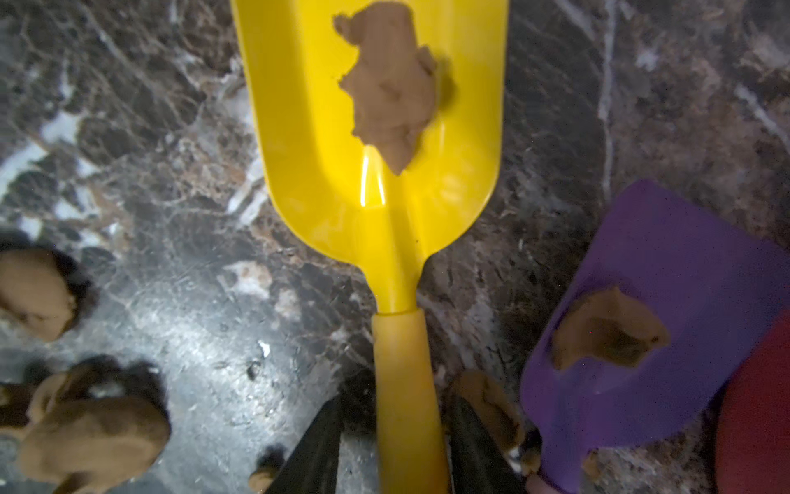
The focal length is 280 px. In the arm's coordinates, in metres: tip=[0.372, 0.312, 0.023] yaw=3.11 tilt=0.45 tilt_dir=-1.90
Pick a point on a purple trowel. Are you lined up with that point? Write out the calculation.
Purple trowel: pixel (709, 276)
Going straight down, the gripper lands at: (392, 412)
Error right in the image ≈ 0.101 m
Error up in the image ≈ 0.045 m
Image right, in the arm's axes = (cos(yaw), sin(yaw)) = (cos(3.11), sin(3.11)) = (-1.000, 0.032)
Image up, in the arm's axes = (-sin(yaw), cos(yaw)) = (-0.032, -1.000)
Move = error right · image right + error up · image up = 0.101 · (-1.000, 0.032) + 0.045 · (-0.032, -1.000) = (-0.102, -0.042) m
Goal = tip + move = (0.372, 0.312) + (-0.102, -0.042) = (0.270, 0.270) m
Length of the move = √((-0.102)² + (-0.042)²) = 0.110 m
Lined up (within 0.02 m)? 0.110 ≥ 0.02, so no
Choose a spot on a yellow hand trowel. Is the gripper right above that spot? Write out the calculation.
Yellow hand trowel: pixel (368, 217)
Going straight down, the gripper lands at: (392, 412)
Error right in the image ≈ -0.009 m
Error up in the image ≈ 0.062 m
Image right, in the arm's axes = (cos(yaw), sin(yaw)) = (cos(3.11), sin(3.11)) = (-1.000, 0.032)
Image up, in the arm's axes = (-sin(yaw), cos(yaw)) = (-0.032, -1.000)
Move = error right · image right + error up · image up = -0.009 · (-1.000, 0.032) + 0.062 · (-0.032, -1.000) = (0.007, -0.062) m
Goal = tip + move = (0.372, 0.312) + (0.007, -0.062) = (0.379, 0.250) m
Length of the move = √(0.007² + (-0.062)²) = 0.062 m
Lined up (within 0.02 m)? 0.062 ≥ 0.02, so no
